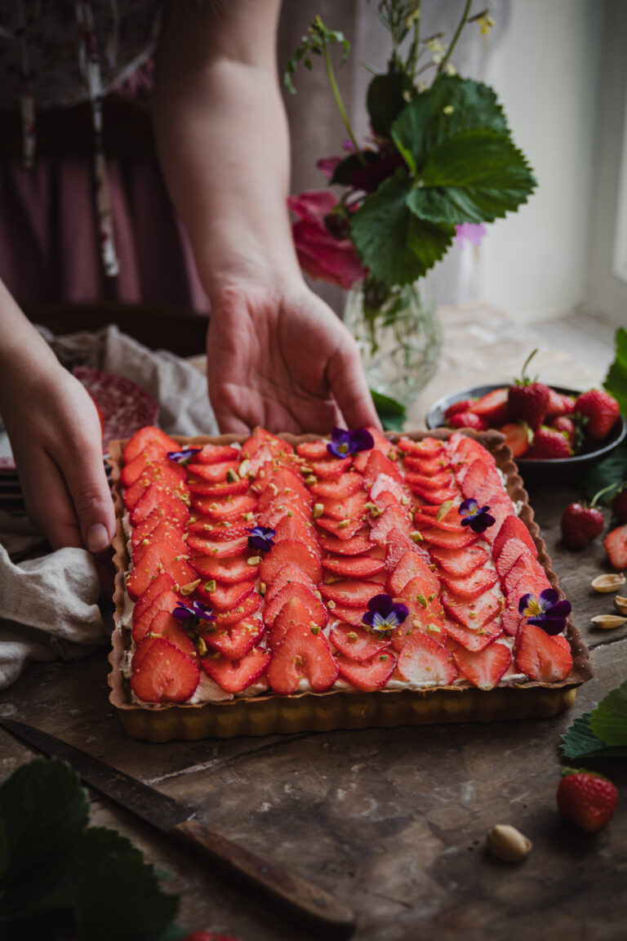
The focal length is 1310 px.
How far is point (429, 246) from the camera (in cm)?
83.8
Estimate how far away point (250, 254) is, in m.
0.90
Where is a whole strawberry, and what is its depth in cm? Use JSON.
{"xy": [528, 399], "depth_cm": 81.2}
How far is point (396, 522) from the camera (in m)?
0.72
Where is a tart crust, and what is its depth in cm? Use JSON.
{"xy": [337, 699], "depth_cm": 63.9}
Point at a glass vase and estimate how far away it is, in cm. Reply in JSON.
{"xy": [396, 336], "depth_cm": 94.5}
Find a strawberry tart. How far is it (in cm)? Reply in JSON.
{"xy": [332, 584], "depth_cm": 69.4}
